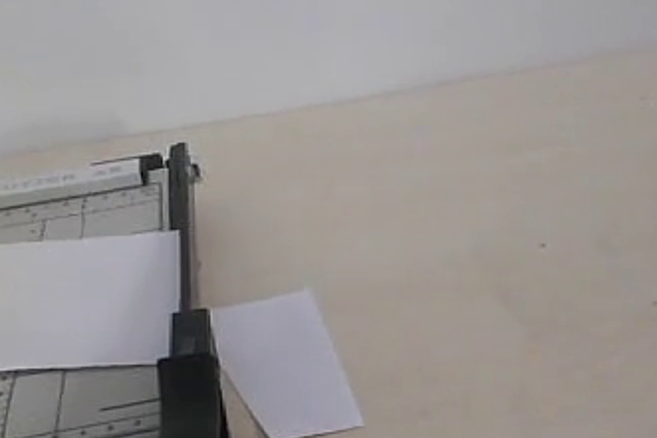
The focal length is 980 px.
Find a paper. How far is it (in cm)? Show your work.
Pixel: (280, 359)
Edge pixels: (236, 388), (334, 349)
Size in pixels = √((334 - 236)² + (388 - 349)²) = 105 px
Physical size ≈ 4.7 cm
Depth = focal length × physical size / size in pixels = 980 × 4.7 / 105 = 43.9 cm
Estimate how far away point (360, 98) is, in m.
0.662
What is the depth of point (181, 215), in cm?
47.4
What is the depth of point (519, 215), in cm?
51.2
